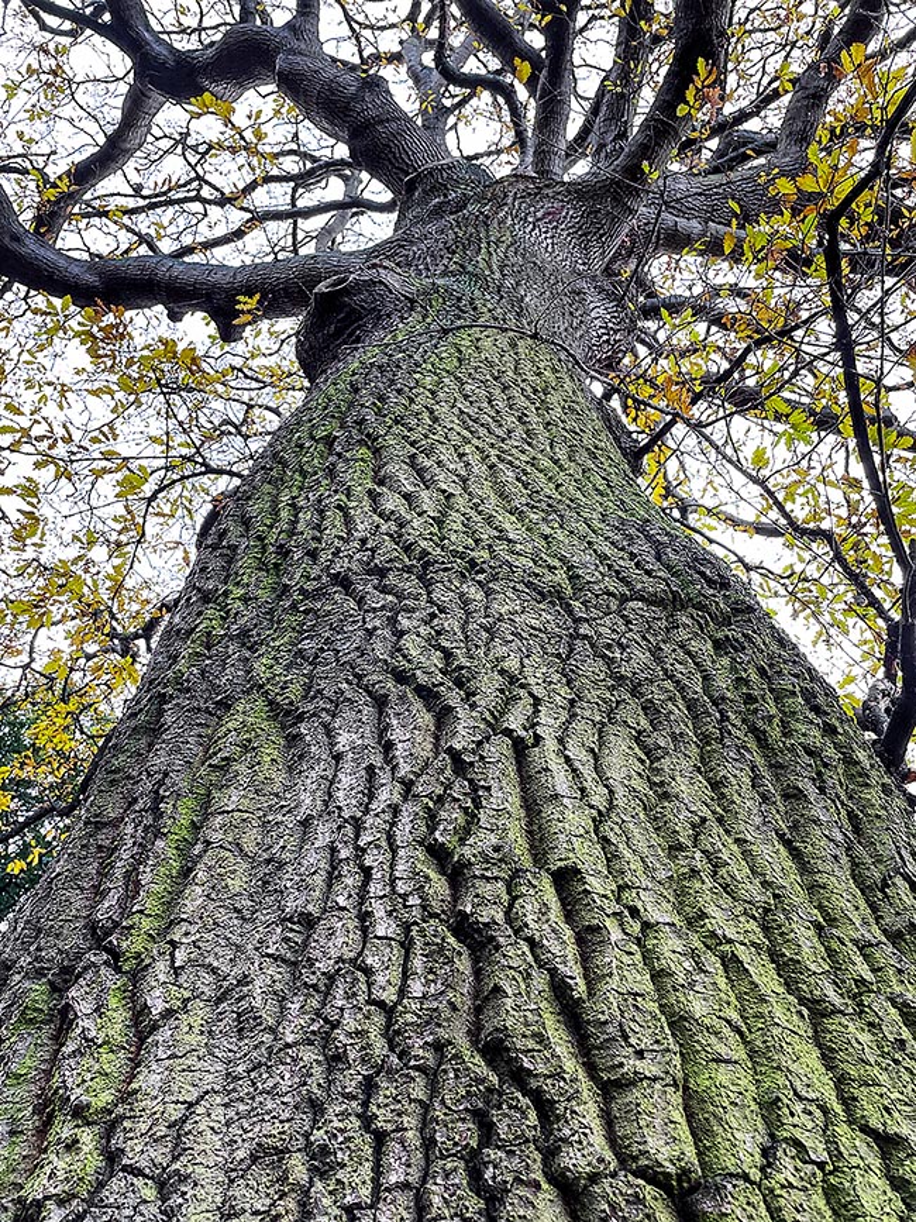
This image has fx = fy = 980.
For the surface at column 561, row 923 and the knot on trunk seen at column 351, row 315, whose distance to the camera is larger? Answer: the knot on trunk seen at column 351, row 315
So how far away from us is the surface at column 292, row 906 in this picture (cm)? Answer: 175.0 cm
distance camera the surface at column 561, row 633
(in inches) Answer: 83.3 in
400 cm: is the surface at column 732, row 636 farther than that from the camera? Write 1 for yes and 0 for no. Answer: 0
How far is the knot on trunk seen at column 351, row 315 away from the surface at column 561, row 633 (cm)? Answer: 165.6 cm
